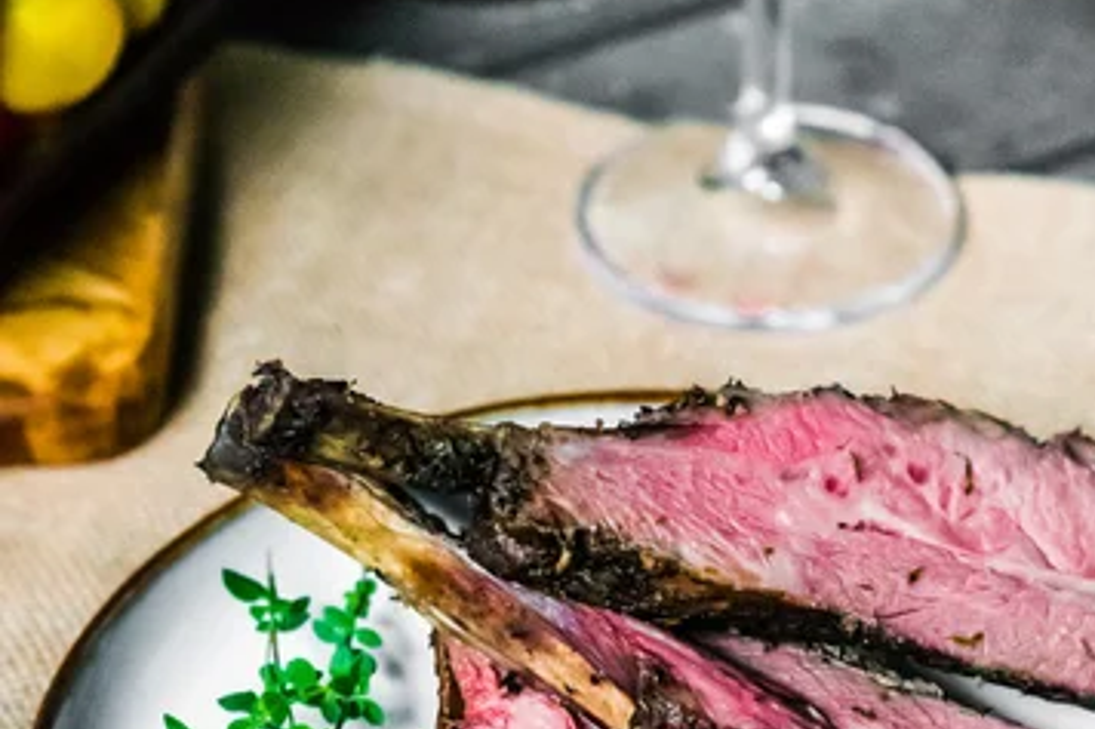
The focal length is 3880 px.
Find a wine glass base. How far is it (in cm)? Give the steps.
Pixel: (773, 238)
Opposite edges: (579, 232), (964, 223)
Apparent span = sqrt((964 - 579)^2 + (232 - 223)^2) = 385 px
True span ≈ 7.9 cm
Distance from the camera = focal length * true span / apparent span = 3880 * 7.9 / 385 = 79.6 cm
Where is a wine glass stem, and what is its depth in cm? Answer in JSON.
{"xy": [767, 29], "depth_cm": 79.5}
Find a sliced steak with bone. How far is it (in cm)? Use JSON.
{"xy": [813, 524], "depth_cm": 61.9}
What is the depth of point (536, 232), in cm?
79.8
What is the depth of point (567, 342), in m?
0.766
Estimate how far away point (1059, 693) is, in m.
0.615
